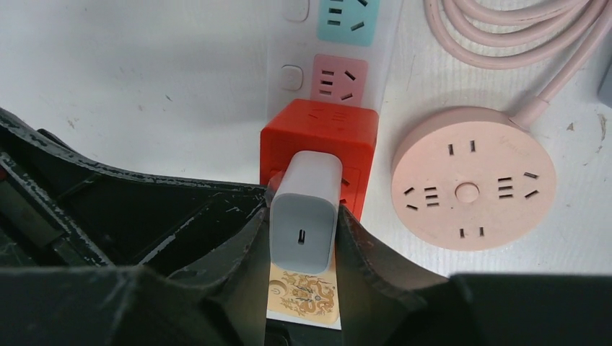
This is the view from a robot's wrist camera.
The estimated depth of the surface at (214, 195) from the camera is 15.0 cm.
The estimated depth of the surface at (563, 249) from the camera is 23.8 cm.
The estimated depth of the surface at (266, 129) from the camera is 15.9 cm.
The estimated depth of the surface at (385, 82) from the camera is 19.2 cm.
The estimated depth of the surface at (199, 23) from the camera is 23.6 cm.
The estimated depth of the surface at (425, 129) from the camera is 20.9 cm.
